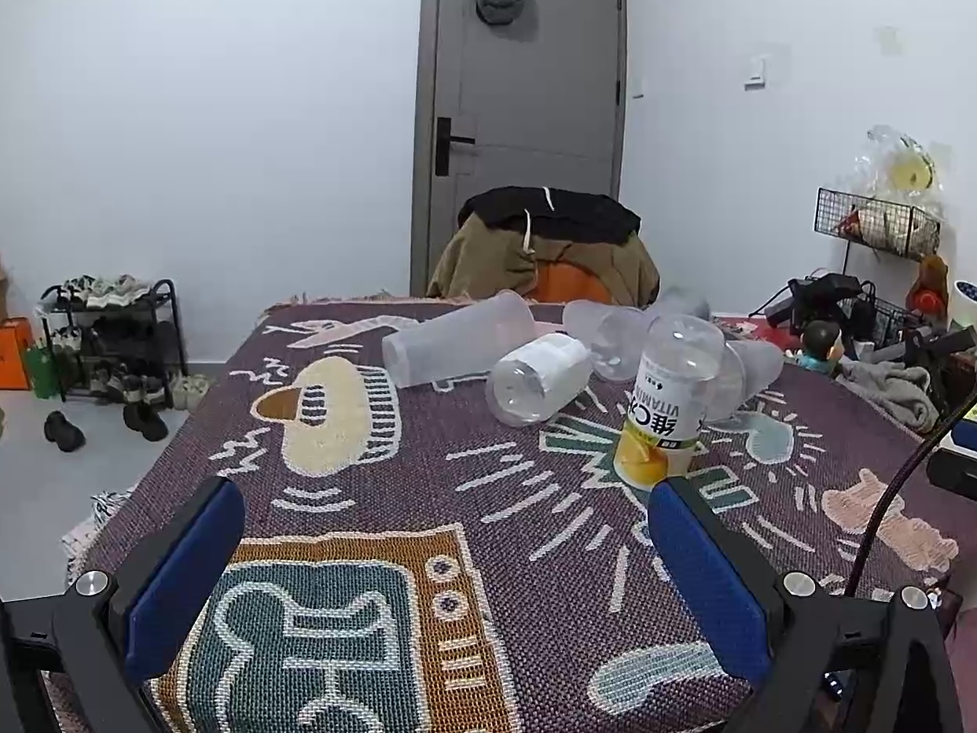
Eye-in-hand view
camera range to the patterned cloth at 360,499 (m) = 0.331
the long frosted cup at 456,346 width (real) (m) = 0.069
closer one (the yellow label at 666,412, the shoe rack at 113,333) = yellow label
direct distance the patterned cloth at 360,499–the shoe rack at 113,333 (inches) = 75.2
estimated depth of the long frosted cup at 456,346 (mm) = 503
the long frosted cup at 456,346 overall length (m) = 0.165
